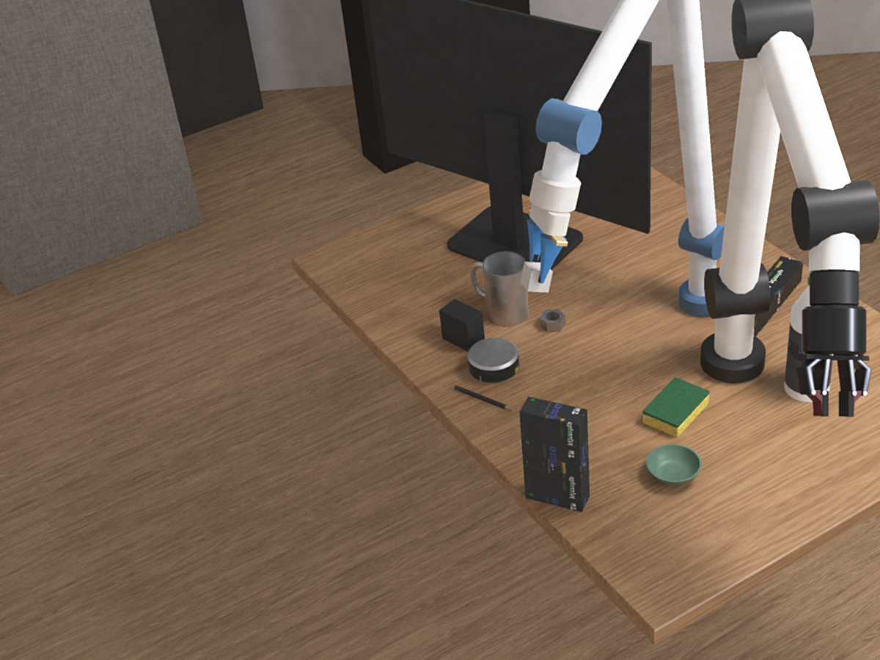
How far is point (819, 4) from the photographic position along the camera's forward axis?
4.715m

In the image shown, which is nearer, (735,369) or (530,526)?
(735,369)

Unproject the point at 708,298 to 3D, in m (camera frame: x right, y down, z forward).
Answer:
(0.424, -0.049, 2.079)

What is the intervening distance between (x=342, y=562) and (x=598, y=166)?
1.275m

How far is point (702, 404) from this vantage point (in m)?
2.068

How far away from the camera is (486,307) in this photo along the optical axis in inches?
90.54

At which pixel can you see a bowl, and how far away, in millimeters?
(674, 463), 1986 millimeters

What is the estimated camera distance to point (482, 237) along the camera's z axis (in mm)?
2499

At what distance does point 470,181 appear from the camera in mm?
4366

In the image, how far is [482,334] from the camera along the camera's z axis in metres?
2.253

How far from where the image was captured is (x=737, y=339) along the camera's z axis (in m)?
2.089

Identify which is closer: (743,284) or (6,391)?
(743,284)

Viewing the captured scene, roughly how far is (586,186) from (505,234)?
0.216 meters

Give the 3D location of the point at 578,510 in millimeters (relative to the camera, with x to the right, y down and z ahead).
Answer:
(204, 265, 1930)

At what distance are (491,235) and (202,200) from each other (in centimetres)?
213.8

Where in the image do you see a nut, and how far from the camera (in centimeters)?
(552, 320), 226.1 centimeters

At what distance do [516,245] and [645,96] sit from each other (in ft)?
1.453

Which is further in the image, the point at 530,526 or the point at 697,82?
the point at 530,526

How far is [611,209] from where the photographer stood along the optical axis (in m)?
2.287
